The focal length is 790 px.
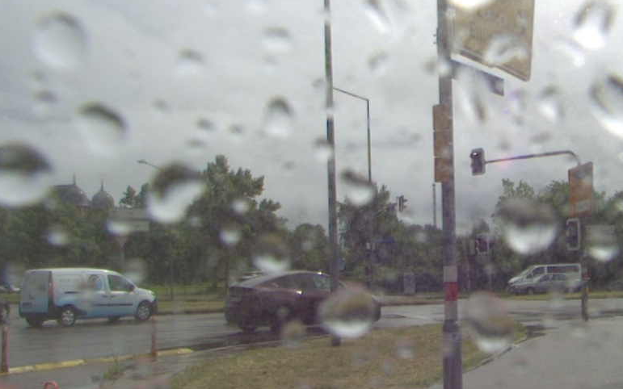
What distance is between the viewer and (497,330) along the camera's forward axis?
20.6 metres

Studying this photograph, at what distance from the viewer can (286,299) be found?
2127 centimetres

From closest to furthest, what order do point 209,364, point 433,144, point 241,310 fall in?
point 433,144 < point 209,364 < point 241,310

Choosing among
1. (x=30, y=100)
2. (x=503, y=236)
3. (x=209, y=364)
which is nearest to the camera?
(x=30, y=100)

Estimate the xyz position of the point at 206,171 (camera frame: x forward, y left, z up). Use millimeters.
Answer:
(60691, 7573, 1527)

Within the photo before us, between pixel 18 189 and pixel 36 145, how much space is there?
1.97 feet

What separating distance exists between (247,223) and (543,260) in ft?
74.0

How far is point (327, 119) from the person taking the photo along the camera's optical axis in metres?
16.5

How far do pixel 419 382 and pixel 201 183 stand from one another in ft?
166

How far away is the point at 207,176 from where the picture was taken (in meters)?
60.6

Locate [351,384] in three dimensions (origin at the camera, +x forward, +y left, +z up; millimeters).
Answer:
(10931, -564, -2553)

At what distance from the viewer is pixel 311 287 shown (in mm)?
21856

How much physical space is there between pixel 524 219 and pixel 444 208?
2099 inches

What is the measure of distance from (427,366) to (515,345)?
4.44 meters

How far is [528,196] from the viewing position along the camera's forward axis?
2230 inches

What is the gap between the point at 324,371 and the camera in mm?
12558

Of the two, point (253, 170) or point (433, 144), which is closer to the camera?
point (433, 144)

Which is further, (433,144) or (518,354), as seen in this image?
(518,354)

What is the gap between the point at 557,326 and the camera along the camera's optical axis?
22165 mm

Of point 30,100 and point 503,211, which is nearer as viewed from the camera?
point 30,100

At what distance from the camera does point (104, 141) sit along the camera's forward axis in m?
11.4

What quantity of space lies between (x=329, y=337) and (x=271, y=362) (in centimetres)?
476

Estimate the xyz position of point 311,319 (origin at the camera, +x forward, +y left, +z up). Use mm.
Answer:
(21694, -25, -3314)
